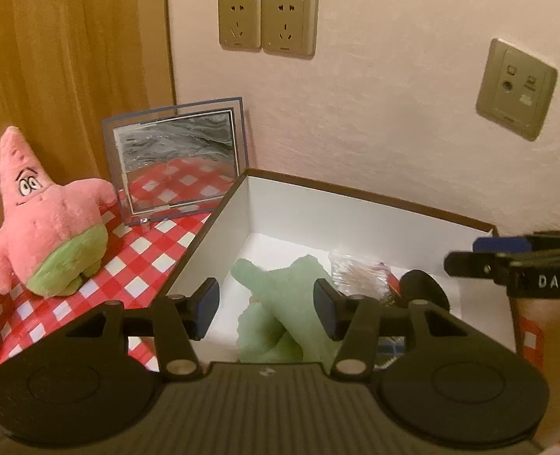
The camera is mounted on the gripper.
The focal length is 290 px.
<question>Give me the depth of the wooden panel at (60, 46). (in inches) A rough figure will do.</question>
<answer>Roughly 11 inches from the viewpoint.</answer>
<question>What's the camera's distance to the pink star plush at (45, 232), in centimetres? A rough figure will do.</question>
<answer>27 centimetres.</answer>
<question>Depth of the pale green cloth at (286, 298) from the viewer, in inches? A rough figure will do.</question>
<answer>Looks like 12 inches.</answer>
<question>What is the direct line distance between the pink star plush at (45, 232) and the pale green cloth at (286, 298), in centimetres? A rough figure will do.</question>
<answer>It's about 30 centimetres.</answer>
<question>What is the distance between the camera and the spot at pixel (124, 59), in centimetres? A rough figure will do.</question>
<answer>About 39 centimetres from the camera.</answer>
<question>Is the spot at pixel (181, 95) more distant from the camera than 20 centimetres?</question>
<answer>Yes.</answer>
